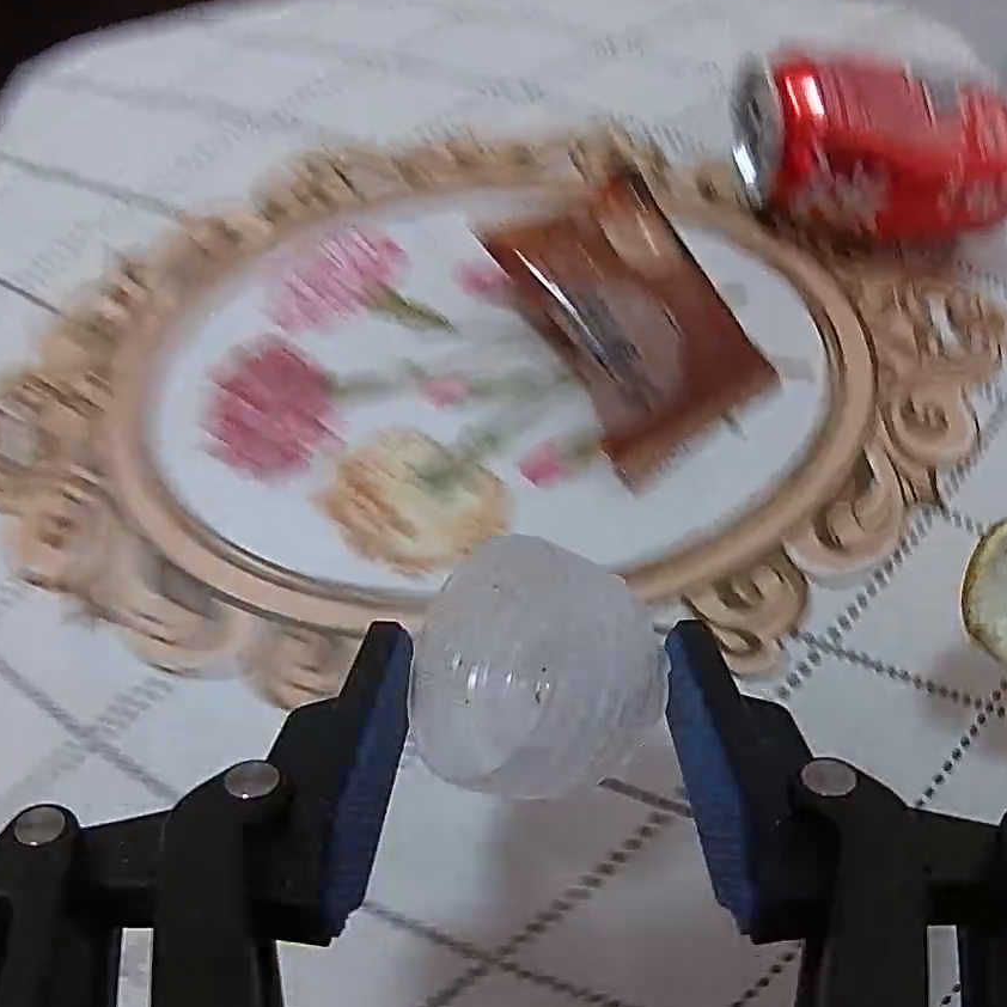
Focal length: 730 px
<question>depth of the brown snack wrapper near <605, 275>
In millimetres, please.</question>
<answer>approx. 207 millimetres</answer>
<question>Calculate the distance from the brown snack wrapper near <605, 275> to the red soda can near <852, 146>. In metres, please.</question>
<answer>approx. 0.097 metres</answer>
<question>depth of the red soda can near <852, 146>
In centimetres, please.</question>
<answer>approx. 21.1 centimetres</answer>
